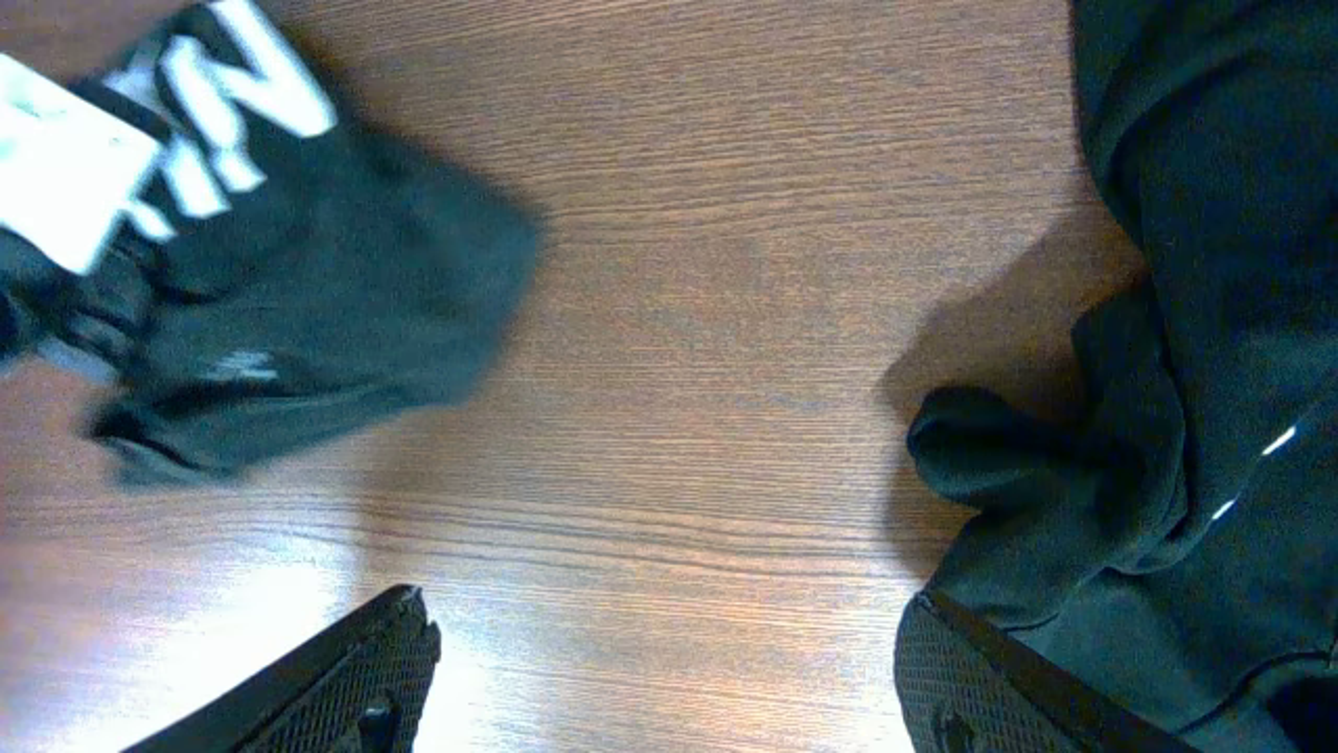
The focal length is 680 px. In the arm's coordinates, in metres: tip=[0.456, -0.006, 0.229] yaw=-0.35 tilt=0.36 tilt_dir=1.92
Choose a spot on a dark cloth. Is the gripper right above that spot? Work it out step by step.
Dark cloth: at (1144, 553)
Going straight down, the gripper lands at: (783, 373)
Offset right in the picture ≈ 0.129 m
Offset up in the picture ≈ -0.045 m
Picture right, in the arm's axes = (cos(yaw), sin(yaw)) = (cos(-0.35), sin(-0.35)) = (0.939, -0.343)
Picture up, in the arm's axes = (-sin(yaw), cos(yaw)) = (0.343, 0.939)
Move = offset right × picture right + offset up × picture up = 0.129 × (0.939, -0.343) + (-0.045) × (0.343, 0.939) = (0.106, -0.087) m
Goal = tip + move = (0.456, -0.006) + (0.106, -0.087) = (0.562, -0.093) m
Distance to move = √(0.106² + (-0.087)²) = 0.137 m
Lined up (within 0.02 m)? 0.137 ≥ 0.02, so no
